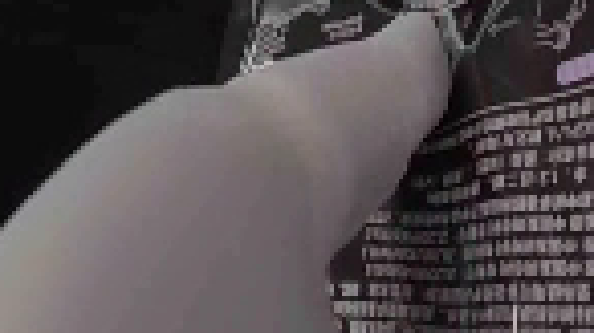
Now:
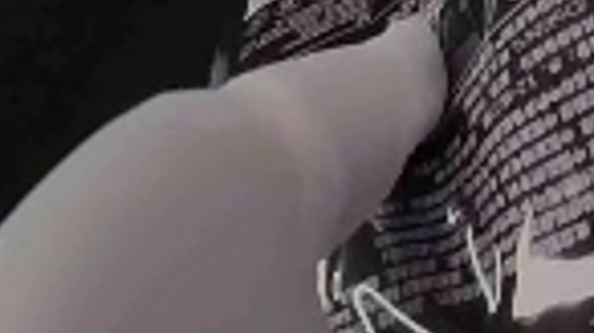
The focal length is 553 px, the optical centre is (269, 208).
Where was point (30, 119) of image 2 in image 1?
[34, 68]
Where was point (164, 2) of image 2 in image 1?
out of view
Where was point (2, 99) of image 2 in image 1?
[6, 46]
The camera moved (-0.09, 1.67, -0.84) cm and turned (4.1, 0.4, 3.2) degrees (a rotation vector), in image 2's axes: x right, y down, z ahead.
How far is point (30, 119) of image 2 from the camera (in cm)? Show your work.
In image 1: (34, 68)
Lens distortion: too large to triangulate
Depth ≈ 84.3 cm
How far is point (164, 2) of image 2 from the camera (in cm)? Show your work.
In image 1: out of view, so can't triangulate
Depth ≈ 94.3 cm
